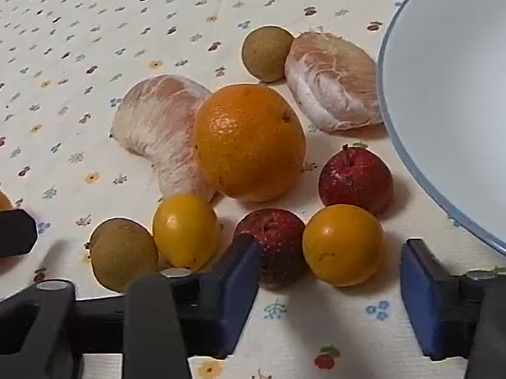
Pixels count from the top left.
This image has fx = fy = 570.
**In a Cartesian frame with y pointing up over the image, would subtracting the y of the brown round fruit near [267, 47] from the y of the red fruit near [357, 175] give a positive or negative number? Format: JSON**
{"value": "negative"}

**Turn the image a quarter turn anticlockwise: which of the brown round fruit near [267, 47] or the small orange fruit near [246, 134] is then nearer the right-hand edge? Format: JSON**
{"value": "the small orange fruit"}

**If the red fruit near [357, 175] and the brown round fruit near [267, 47] were both pushed rightward across the camera's view, which of the red fruit near [357, 175] or the brown round fruit near [267, 47] would be in the lead? Format: JSON**
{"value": "the red fruit"}

**If a hook dragged the red fruit near [357, 175] horizontally until it reached the nearer side edge of the picture, would it move right or left? Format: JSON**
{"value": "right"}

